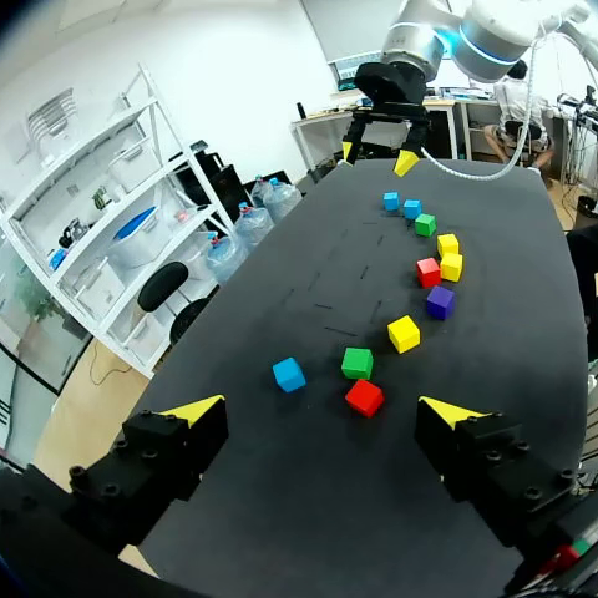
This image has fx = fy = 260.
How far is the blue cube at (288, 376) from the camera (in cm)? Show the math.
Physical size ~ 4.1 cm
Opposite edges: (281, 361), (295, 389)
Apparent size = sqrt((295 - 281)**2 + (389 - 361)**2) = 31 px
Depth = focal length * physical size / apparent size = 260 * 4.1 / 31 = 34.4 cm
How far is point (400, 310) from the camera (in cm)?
36.8
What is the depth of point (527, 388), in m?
0.229
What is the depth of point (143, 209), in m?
1.549
